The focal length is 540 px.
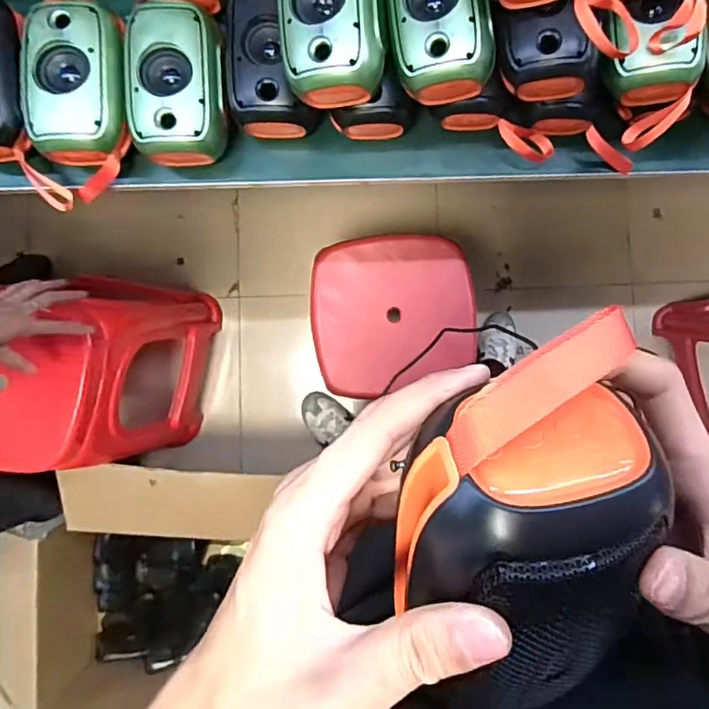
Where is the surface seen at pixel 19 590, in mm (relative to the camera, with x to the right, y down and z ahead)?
(-630, 439, 1211)

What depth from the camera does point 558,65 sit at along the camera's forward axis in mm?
462

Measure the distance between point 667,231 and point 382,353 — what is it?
3.278ft

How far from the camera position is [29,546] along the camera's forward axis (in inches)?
47.17

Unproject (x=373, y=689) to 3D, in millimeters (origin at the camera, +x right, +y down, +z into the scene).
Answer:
(7, 97, 175)

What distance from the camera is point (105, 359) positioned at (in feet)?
3.255

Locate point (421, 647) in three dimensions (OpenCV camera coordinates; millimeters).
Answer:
(22, 86, 174)

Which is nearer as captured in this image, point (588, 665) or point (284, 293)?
point (588, 665)

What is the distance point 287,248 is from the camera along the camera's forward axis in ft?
4.524

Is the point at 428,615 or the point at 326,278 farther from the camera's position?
the point at 326,278

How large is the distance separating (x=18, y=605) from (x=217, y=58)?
1.139m

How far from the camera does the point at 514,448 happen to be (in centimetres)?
17.5

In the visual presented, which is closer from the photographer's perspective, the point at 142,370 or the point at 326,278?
the point at 326,278

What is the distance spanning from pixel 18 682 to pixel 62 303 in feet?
2.620

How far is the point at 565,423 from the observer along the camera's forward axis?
17.9 cm

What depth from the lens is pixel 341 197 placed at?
1.348 m

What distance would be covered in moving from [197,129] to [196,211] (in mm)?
866

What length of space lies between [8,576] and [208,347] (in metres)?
0.569

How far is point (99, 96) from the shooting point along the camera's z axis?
551 millimetres

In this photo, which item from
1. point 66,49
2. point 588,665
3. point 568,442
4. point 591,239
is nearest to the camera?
point 568,442

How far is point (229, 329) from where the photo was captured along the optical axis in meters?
1.402

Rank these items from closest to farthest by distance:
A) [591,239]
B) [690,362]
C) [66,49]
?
1. [66,49]
2. [690,362]
3. [591,239]

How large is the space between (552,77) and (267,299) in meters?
1.026
